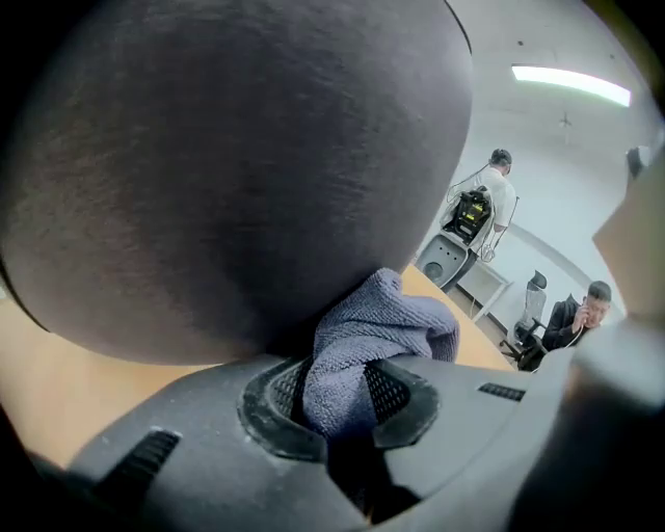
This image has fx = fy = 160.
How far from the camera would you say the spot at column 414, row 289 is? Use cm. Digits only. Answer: 34
